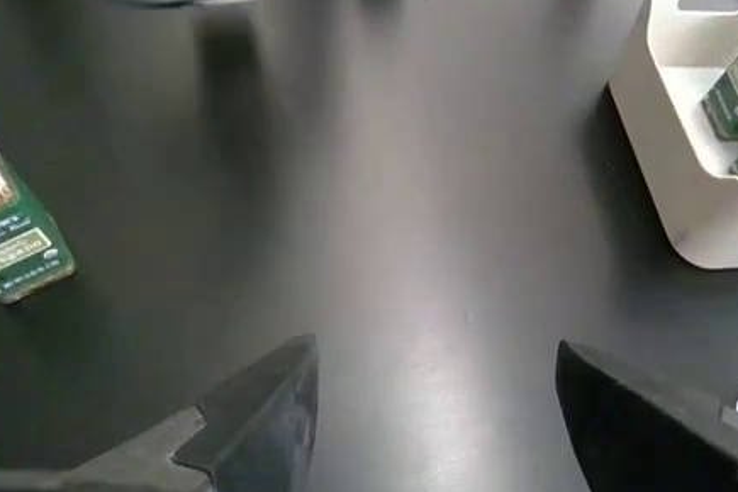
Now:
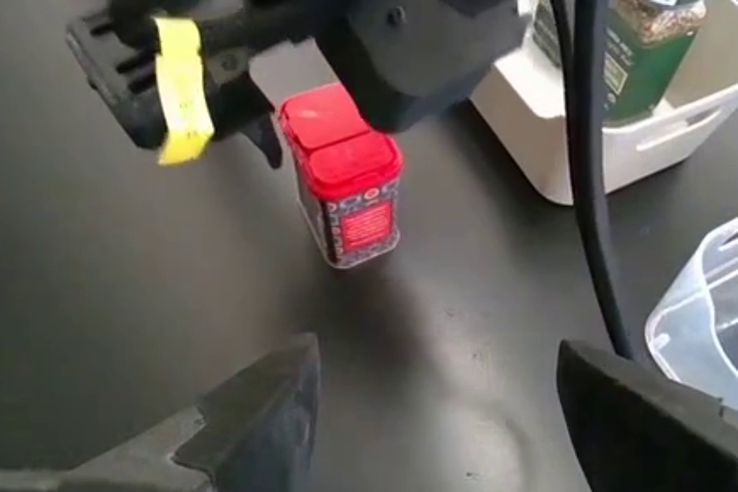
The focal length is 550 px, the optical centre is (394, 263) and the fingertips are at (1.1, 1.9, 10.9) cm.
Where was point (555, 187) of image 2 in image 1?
[695, 244]
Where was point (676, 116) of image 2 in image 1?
out of view
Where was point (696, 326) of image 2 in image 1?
out of view
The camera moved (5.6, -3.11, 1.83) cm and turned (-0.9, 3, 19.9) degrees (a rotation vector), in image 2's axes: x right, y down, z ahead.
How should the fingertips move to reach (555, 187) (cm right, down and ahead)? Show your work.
Same point in image 1: (695, 244)
Lens distortion: small
Corrected for the turn = (695, 244) rotated by (0.9, -3, -19.9) degrees = (635, 142)
Disparity in x = 635 - 555 = 80 px
Pixels from centre = 635 - 394 = 241 px
Depth = (focal length * move right - pixels from centre * move ahead) / disparity = (550 * 5.6 - 241 * 1.83) / 80 = (3080 - 441.03) / 80 = 2638.97 / 80 = 33.0 cm
Right of the camera = (x - centre x) * depth / focal length = (555 - 394) * 33.0 / 550 = 9.7 cm
Down from the camera = (y - centre y) * depth / focal length = (187 - 263) * 33.0 / 550 = -4.6 cm
Offset = (right, down, depth) - fingertips = (9.7, -4.6, 33.0) - (1.1, 1.9, 10.9) = (8.6, -6.5, 22.1) cm
Between the fingers? no
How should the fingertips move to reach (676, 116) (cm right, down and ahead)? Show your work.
Same point in image 1: out of view, so can't triangulate
Estimated depth: about 28.1 cm
Right of the camera = (x - centre x) * depth / focal length = (676 - 394) * 28.1 / 550 = 14.4 cm
Down from the camera = (y - centre y) * depth / focal length = (116 - 263) * 28.1 / 550 = -7.5 cm
Offset = (right, down, depth) - fingertips = (14.4, -7.5, 28.1) - (1.1, 1.9, 10.9) = (13.3, -9.4, 17.2) cm
Between the fingers? no
